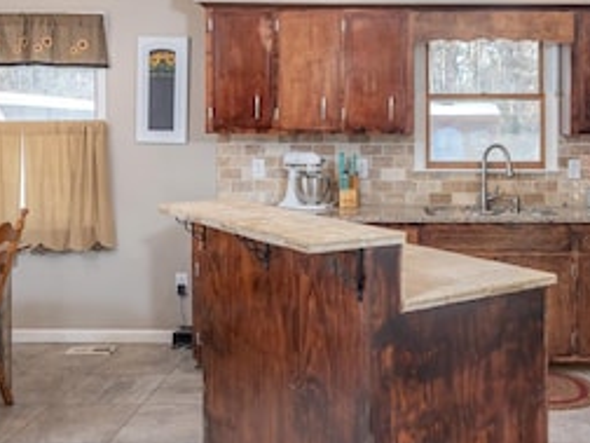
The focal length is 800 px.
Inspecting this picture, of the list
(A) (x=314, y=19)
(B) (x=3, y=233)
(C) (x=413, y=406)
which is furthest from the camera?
(A) (x=314, y=19)

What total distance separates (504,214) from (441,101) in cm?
93

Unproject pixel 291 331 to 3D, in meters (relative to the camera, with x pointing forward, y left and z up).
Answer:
(2.31, 0.01, -0.32)

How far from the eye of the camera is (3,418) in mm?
3872

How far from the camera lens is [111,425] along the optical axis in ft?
12.3

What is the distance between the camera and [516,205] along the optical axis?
5018 millimetres

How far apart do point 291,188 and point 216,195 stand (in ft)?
2.01

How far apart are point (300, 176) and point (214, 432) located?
2173 mm

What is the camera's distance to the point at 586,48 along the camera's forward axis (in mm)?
4719

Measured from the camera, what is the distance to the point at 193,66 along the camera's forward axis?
17.1 ft

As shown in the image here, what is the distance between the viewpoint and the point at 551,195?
16.7ft

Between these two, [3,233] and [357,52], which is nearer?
[3,233]

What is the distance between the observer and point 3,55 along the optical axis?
5140 millimetres

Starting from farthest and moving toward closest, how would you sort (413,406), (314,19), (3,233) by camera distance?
(314,19) > (3,233) > (413,406)

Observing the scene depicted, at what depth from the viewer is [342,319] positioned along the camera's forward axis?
2046 mm

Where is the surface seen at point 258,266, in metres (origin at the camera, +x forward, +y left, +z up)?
(2.50, 0.11, -0.14)

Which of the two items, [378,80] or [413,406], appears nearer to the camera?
[413,406]

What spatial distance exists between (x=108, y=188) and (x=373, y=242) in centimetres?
364

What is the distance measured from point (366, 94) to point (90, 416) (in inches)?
93.6

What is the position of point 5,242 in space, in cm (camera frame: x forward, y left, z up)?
(390, 141, -10)

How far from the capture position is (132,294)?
211 inches

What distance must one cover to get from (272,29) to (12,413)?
257 cm

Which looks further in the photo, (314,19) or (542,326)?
(314,19)
